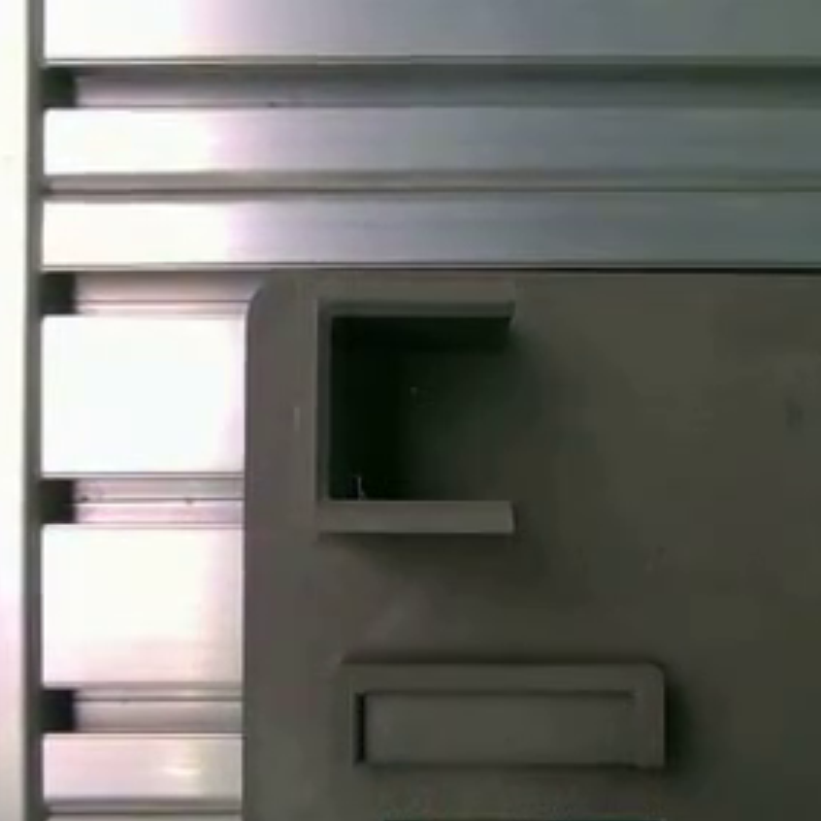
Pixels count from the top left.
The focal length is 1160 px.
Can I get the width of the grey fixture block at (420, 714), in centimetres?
The grey fixture block at (420, 714): about 1.8 cm.
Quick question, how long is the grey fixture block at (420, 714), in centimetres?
Looks like 5.5 cm.
